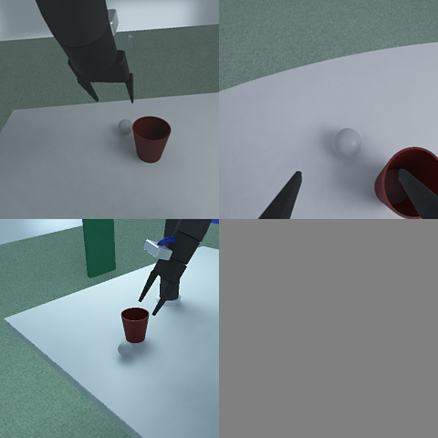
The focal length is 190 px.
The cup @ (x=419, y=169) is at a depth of 23.5 centimeters.
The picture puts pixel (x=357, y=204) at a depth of 25.6 centimeters.
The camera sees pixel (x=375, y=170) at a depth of 27.7 centimeters.
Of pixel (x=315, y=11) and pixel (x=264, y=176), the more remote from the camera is pixel (x=315, y=11).
